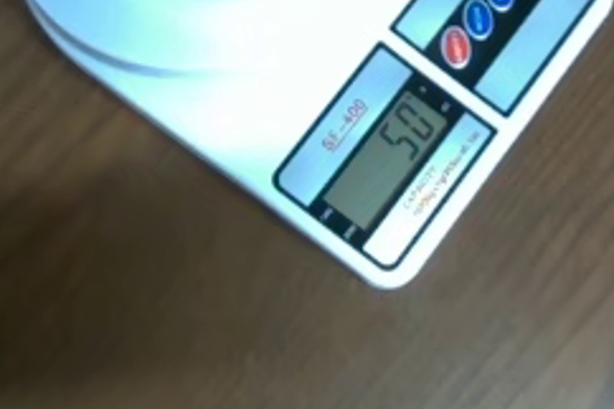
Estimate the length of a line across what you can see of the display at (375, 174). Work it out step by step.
True size ≈ 5.1 cm
Edges: (345, 214), (428, 105)
Size in pixels = sqrt((428 - 345)^2 + (214 - 105)^2) = 137 px
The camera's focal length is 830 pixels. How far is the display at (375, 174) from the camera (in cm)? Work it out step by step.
Distance from the camera = focal length * true size / size in pixels = 830 * 5.1 / 137 = 30.9 cm
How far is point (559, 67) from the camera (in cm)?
31.4
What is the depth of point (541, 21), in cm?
31.4
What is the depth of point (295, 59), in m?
0.303
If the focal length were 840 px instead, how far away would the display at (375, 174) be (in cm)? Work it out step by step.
Distance from the camera = focal length * true size / size in pixels = 840 * 5.1 / 137 = 31.3 cm
